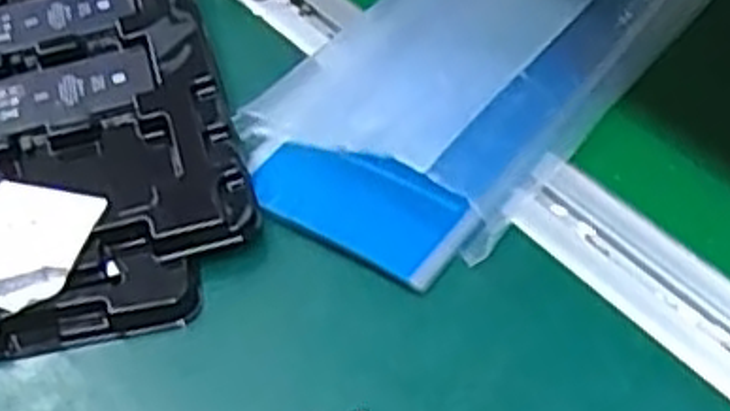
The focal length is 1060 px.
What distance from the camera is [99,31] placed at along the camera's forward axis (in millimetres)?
507

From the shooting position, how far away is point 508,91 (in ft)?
1.378

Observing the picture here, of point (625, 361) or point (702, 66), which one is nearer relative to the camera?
point (625, 361)

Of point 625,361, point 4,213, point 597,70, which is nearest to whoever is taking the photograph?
point 625,361

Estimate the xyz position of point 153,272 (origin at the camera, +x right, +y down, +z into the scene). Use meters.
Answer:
(-0.085, 0.027, 0.421)

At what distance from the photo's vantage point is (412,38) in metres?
0.466

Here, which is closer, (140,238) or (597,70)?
(140,238)

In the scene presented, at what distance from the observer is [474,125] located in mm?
406

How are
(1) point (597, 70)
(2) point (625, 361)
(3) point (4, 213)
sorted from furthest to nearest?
(1) point (597, 70)
(3) point (4, 213)
(2) point (625, 361)

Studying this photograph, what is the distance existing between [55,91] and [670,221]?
0.900ft

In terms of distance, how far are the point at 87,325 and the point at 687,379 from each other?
0.734ft

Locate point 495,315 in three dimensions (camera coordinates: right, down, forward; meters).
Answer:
(0.049, 0.042, 0.402)

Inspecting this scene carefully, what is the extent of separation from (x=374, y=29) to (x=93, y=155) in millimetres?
140

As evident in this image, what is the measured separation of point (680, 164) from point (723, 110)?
0.131 feet

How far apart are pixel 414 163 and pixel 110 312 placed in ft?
0.428

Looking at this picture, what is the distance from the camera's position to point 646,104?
0.467 meters

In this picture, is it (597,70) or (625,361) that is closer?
(625,361)

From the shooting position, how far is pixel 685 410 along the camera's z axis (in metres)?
0.368

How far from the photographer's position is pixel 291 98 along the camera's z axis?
0.476 m

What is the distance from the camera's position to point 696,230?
0.427m

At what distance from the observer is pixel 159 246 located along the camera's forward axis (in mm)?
415

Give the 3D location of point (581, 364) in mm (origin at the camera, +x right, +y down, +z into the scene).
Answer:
(78, 58, 384)

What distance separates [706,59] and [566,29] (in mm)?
86
